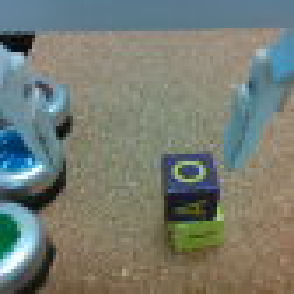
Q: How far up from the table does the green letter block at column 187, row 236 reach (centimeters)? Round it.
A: It stands 3 cm high.
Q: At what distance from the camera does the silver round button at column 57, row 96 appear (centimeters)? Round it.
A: Maybe 35 cm.
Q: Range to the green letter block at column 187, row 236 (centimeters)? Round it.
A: Somewhere near 26 cm.
